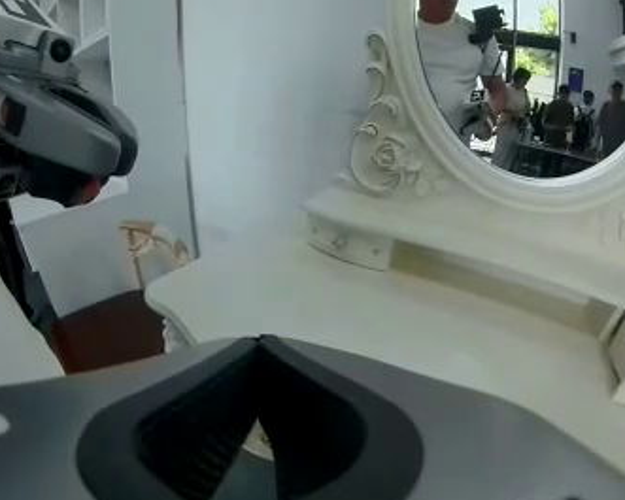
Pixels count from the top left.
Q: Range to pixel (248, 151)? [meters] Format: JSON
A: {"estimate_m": 0.843}
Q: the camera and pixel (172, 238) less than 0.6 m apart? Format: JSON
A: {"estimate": false}
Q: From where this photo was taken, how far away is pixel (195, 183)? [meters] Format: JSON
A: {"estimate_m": 1.063}
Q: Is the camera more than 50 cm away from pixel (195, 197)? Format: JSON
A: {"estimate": true}
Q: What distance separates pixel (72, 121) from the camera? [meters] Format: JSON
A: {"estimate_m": 0.104}
